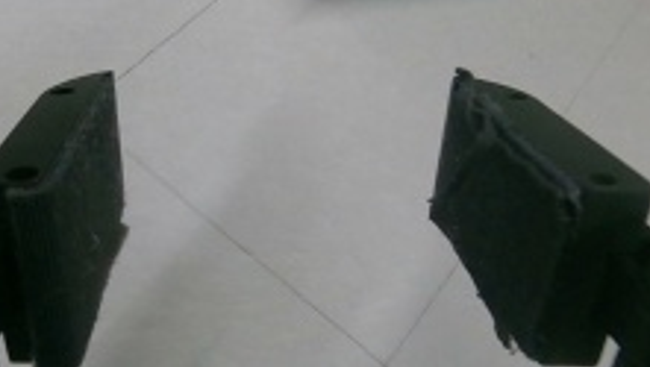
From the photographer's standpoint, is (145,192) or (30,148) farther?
(145,192)

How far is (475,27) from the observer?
0.188 meters

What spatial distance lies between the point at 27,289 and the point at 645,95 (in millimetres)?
175

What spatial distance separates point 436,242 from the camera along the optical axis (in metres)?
0.153

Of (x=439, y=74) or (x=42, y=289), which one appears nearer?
(x=42, y=289)

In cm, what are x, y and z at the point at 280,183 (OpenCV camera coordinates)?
(-1.1, 0.0, 15.2)

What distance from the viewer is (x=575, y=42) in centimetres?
19.4

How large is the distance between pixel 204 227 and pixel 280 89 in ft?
0.142

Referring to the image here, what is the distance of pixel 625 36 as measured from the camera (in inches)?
7.84

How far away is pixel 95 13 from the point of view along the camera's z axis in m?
0.164

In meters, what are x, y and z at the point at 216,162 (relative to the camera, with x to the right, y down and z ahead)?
(-0.026, -0.005, 0.151)

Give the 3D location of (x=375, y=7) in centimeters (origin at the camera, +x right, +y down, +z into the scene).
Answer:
(1.3, -5.0, 18.5)

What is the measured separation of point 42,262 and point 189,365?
0.066 meters

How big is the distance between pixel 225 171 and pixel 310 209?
0.022m

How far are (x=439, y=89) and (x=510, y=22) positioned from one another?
0.036 meters

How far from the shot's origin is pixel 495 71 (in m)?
0.182

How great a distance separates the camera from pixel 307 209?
0.494 ft

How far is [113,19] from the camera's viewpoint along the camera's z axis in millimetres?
164

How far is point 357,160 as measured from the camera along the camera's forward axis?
160mm

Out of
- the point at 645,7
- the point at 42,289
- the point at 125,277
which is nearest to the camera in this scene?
the point at 42,289

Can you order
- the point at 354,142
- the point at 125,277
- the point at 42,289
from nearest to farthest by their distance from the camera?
1. the point at 42,289
2. the point at 125,277
3. the point at 354,142

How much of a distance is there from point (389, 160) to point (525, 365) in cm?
5.5

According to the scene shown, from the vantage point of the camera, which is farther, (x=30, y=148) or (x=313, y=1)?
(x=313, y=1)
